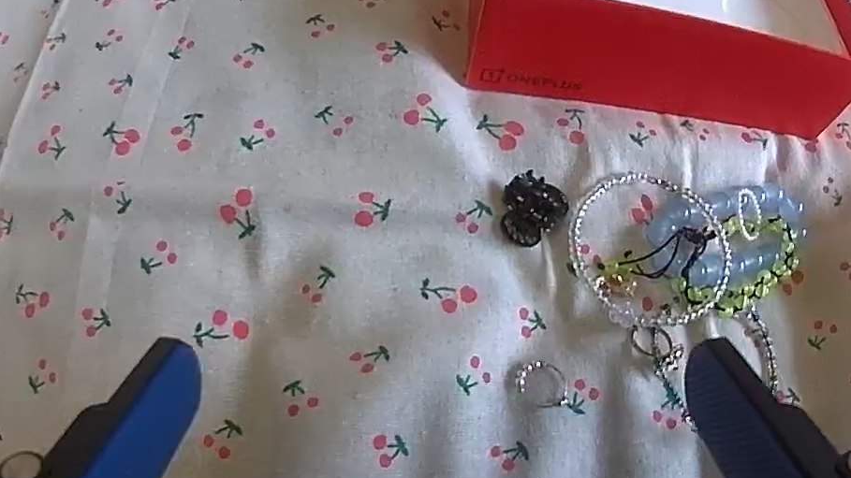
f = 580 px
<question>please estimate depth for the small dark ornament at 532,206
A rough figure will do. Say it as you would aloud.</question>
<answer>Twenty centimetres</answer>
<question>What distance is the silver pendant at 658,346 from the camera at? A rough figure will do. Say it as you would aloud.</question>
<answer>Nineteen centimetres</answer>
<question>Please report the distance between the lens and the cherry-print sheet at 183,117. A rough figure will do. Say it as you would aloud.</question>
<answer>Twenty-one centimetres</answer>
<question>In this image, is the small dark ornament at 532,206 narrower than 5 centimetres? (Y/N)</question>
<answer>Y</answer>
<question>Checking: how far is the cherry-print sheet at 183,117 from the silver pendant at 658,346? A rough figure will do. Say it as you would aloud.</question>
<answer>Twenty centimetres</answer>
